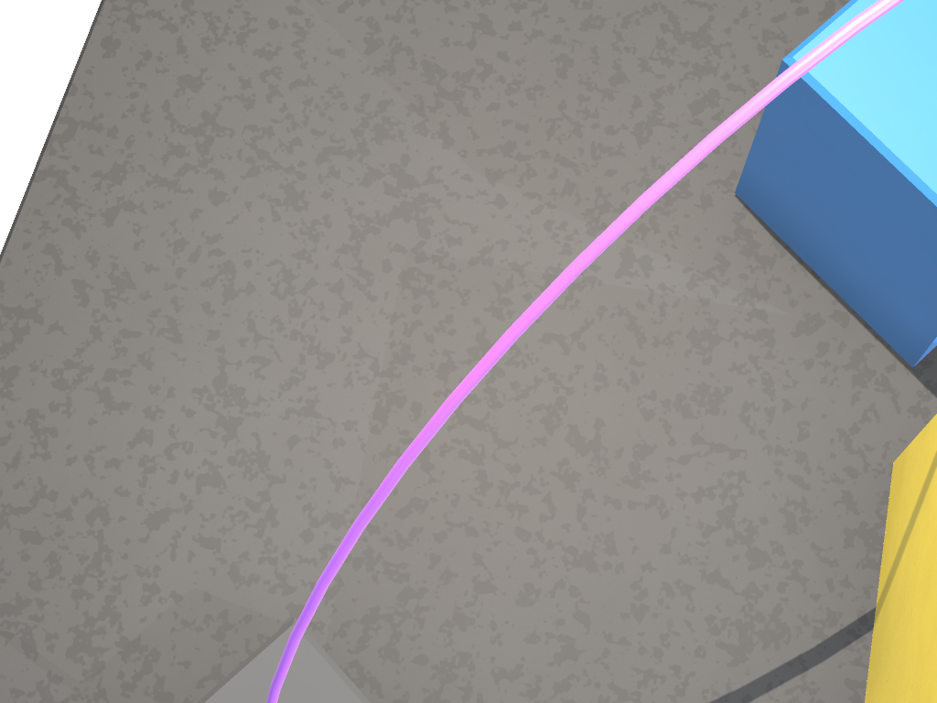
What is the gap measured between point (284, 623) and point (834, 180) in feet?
0.77

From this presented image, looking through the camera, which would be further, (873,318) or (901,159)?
(873,318)

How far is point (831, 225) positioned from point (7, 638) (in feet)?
1.01

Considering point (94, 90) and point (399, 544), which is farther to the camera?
point (94, 90)

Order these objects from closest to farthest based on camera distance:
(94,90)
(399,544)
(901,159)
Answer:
(901,159), (399,544), (94,90)

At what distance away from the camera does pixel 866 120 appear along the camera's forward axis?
576 mm

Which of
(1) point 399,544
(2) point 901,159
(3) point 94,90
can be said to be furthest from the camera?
(3) point 94,90

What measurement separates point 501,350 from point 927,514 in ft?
0.64

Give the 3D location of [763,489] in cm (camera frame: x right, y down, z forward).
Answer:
(10.2, 4.7, 65.8)

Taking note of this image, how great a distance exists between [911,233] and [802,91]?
0.06 meters

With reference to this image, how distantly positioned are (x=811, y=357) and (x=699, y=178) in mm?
77

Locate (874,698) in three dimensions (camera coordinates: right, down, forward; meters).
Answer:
(0.132, 0.113, 0.620)

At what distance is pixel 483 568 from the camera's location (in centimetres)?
65.0

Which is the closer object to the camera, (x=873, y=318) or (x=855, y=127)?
(x=855, y=127)

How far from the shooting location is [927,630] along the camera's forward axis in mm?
557

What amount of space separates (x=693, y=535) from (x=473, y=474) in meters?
0.08

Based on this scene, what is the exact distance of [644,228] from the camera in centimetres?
68.6

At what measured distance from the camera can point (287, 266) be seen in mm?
682

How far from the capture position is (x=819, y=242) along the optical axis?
65.8cm

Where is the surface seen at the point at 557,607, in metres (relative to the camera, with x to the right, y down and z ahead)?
(0.030, 0.086, 0.646)

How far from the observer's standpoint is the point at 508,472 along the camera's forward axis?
25.97 inches

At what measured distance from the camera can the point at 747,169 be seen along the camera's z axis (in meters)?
0.66

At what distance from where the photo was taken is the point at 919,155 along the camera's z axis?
22.54 inches
